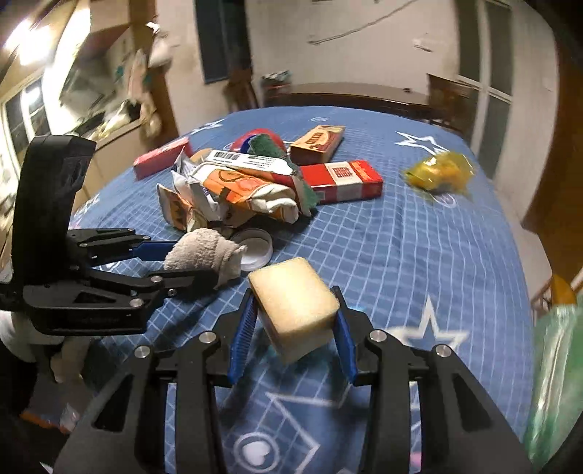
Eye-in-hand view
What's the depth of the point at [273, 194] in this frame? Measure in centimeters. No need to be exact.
17 centimeters

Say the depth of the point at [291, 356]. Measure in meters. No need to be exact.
0.10 meters

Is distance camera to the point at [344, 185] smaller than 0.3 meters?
yes

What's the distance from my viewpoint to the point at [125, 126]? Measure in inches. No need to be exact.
41 inches

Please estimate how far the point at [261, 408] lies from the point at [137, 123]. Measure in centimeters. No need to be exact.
174 centimeters

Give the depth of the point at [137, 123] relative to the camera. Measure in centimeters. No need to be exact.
111 centimeters

